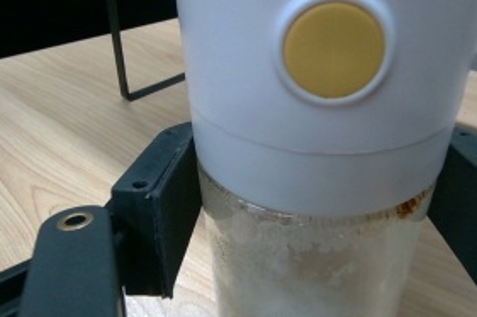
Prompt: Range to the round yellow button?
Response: 5.3 centimetres

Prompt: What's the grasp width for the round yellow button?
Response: 1.5 centimetres

